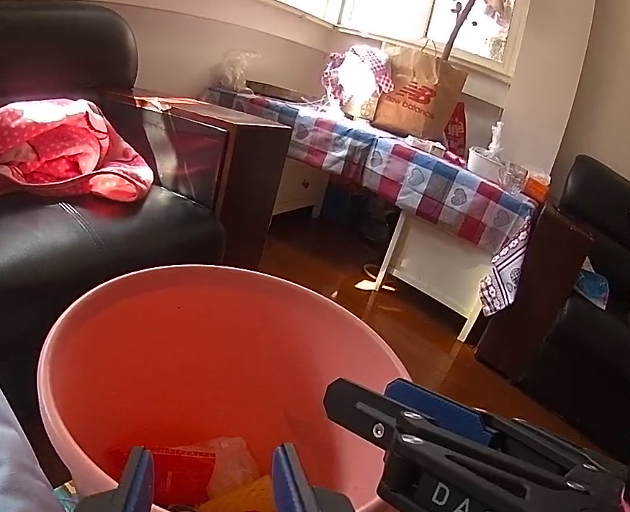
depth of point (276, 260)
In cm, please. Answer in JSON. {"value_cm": 159.6}
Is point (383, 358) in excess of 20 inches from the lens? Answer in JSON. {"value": false}
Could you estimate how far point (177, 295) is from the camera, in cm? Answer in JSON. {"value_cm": 31.7}
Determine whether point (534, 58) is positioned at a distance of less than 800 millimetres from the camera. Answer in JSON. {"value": false}
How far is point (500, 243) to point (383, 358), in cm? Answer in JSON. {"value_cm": 116.5}
